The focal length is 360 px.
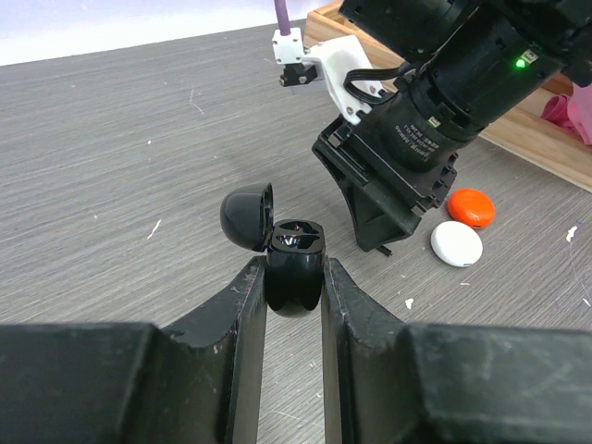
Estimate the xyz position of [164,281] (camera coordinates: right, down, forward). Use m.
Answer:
(-0.110, 0.049, 0.302)

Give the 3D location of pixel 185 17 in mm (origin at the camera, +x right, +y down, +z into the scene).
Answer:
(-173, -323, 563)

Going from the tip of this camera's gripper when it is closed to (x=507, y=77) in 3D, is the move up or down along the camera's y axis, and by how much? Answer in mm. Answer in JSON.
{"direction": "up", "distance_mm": 93}

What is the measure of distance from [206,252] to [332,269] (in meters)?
0.220

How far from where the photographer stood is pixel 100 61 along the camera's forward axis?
0.485 meters

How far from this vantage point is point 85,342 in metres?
0.033

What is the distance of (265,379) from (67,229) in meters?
0.217

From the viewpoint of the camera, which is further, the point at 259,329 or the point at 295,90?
the point at 295,90

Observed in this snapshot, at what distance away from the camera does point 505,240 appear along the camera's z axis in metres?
0.386

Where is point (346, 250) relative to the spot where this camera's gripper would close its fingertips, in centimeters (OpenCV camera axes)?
(5.0, 0.9, 19.9)

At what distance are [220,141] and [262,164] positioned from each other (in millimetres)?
59

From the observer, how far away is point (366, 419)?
2.41 inches

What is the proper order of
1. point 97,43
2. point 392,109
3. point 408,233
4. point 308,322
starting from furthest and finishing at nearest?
1. point 97,43
2. point 308,322
3. point 408,233
4. point 392,109

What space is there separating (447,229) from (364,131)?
0.164m

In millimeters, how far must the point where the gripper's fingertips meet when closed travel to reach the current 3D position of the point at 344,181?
146

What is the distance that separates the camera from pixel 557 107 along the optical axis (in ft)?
1.567

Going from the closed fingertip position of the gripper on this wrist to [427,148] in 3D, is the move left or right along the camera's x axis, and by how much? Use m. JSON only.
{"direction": "right", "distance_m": 0.089}

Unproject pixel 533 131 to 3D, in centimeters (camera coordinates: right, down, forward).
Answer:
(30.2, -11.6, 45.6)

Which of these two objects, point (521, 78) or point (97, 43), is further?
point (97, 43)

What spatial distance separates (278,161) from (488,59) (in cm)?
25.6

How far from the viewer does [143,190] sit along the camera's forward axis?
0.359 metres

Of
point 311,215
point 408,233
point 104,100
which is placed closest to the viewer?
point 408,233

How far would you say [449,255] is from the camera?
1.139 feet

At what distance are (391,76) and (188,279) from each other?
0.732 ft

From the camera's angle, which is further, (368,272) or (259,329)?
(368,272)

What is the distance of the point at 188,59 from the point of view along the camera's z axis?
518 millimetres

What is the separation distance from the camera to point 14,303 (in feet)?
0.893
